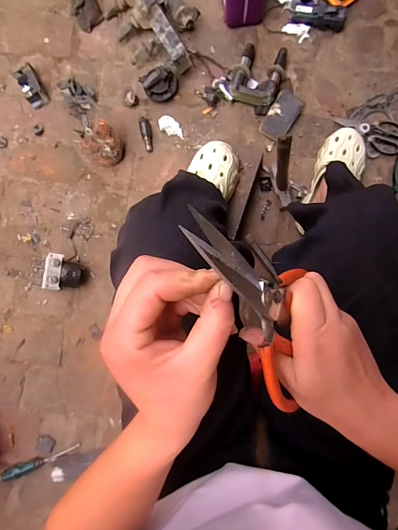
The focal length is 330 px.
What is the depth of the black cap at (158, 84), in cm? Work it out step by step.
Edge pixels: (152, 68), (168, 101)
Real span ≈ 9.1 cm
Span in the image = √((168 − 152)² + (101 − 68)²) = 37 px
Distance = focal length × real span ÷ span in the image = 330 × 9.1 ÷ 37 = 81.2 cm
